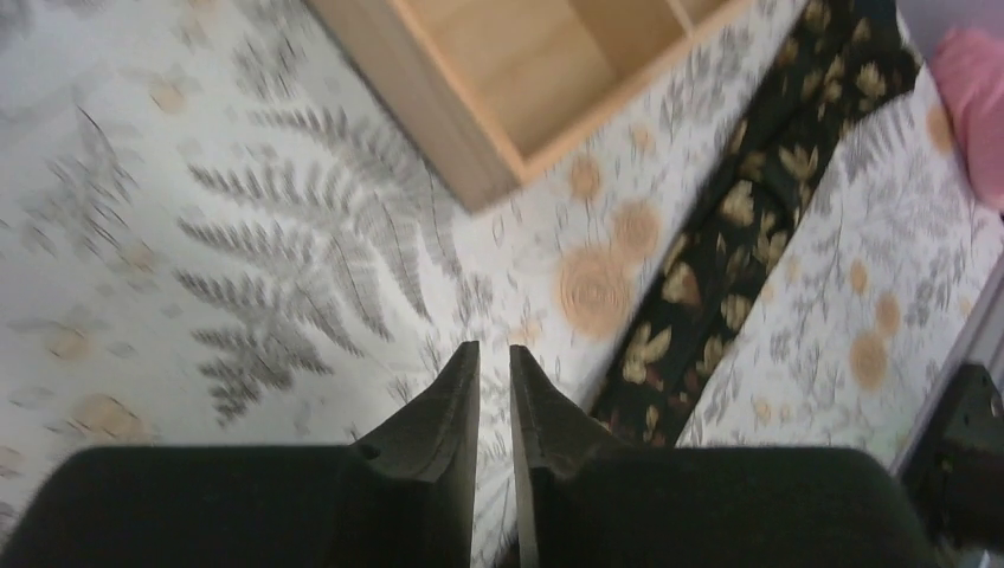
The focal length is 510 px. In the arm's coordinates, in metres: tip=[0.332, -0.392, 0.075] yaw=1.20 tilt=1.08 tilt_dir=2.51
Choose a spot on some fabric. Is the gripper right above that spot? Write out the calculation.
Fabric: pixel (175, 99)
Going straight down, the gripper lands at: (430, 357)
Gap right in the image ≈ -0.095 m
Gap up in the image ≈ 0.087 m
Image right, in the arm's axes = (cos(yaw), sin(yaw)) = (cos(1.20), sin(1.20)) = (0.362, 0.932)
Image up, in the arm's axes = (-sin(yaw), cos(yaw)) = (-0.932, 0.362)
Move = gap right * image right + gap up * image up = -0.095 * (0.362, 0.932) + 0.087 * (-0.932, 0.362) = (-0.115, -0.057) m
Target = tip + move = (0.332, -0.392) + (-0.115, -0.057) = (0.217, -0.449) m
Length of the move = sqrt((-0.115)^2 + (-0.057)^2) = 0.128 m
Lined up (within 0.02 m)? 0.128 >= 0.02, so no
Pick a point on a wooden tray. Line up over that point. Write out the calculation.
Wooden tray: pixel (500, 76)
Going straight down, the gripper lands at: (430, 357)
Gap right in the image ≈ 0.026 m
Gap up in the image ≈ 0.125 m
Image right, in the arm's axes = (cos(yaw), sin(yaw)) = (cos(1.20), sin(1.20)) = (0.362, 0.932)
Image up, in the arm's axes = (-sin(yaw), cos(yaw)) = (-0.932, 0.362)
Move = gap right * image right + gap up * image up = 0.026 * (0.362, 0.932) + 0.125 * (-0.932, 0.362) = (-0.107, 0.069) m
Target = tip + move = (0.332, -0.392) + (-0.107, 0.069) = (0.225, -0.323) m
Length of the move = sqrt((-0.107)^2 + 0.069^2) = 0.127 m
Lined up already (within 0.02 m)? 0.127 >= 0.02, so no
